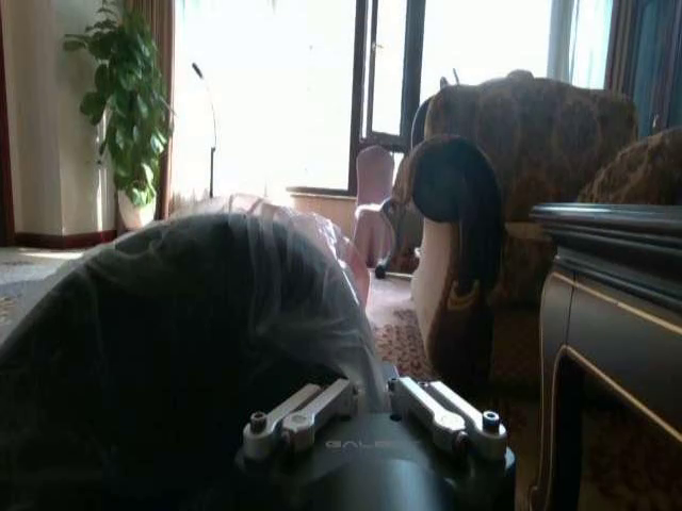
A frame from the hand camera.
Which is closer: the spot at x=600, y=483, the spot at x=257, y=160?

the spot at x=600, y=483

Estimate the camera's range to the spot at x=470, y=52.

~362.2 cm

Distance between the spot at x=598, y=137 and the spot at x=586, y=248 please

~126.0 cm

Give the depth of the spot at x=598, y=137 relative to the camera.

~156.1 cm

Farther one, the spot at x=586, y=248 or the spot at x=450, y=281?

the spot at x=450, y=281

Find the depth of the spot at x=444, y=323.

~119.1 cm

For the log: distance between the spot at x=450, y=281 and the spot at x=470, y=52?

~314.1 cm

